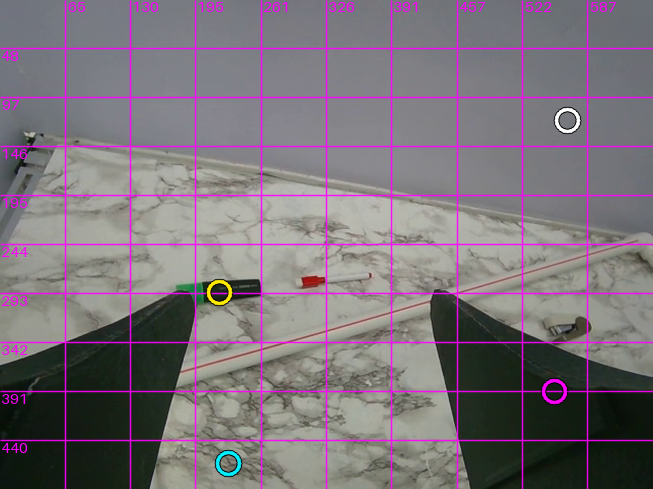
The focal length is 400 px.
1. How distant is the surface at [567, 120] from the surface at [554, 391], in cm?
59.6 centimeters
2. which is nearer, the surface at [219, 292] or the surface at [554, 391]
The surface at [554, 391]
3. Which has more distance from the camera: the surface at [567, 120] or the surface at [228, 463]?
The surface at [567, 120]
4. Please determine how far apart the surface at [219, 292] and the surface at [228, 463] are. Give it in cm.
19.3 centimeters
